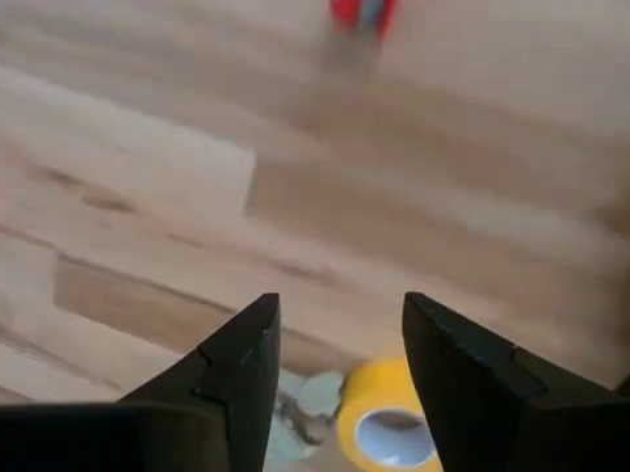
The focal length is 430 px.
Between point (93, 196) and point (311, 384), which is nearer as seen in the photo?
point (93, 196)

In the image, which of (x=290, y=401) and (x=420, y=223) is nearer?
(x=420, y=223)

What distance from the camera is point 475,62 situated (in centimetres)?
16.7

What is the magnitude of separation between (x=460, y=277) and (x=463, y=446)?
0.440 feet

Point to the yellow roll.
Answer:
(385,420)

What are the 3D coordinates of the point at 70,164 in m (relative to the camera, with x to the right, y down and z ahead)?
(-0.129, -0.038, 0.218)

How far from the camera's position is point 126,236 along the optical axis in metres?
0.229

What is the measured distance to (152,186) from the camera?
8.43 inches

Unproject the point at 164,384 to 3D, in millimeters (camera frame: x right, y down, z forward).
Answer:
(-22, 22, 62)

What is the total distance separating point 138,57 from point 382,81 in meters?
0.111

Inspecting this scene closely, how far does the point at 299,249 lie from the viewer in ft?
0.696

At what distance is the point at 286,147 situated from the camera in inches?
7.62

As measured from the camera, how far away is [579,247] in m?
0.186

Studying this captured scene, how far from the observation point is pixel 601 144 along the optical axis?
0.170 metres

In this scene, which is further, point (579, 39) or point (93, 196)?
point (93, 196)

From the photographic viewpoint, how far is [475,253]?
7.71 inches

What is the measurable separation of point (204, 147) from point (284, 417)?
16.6 cm
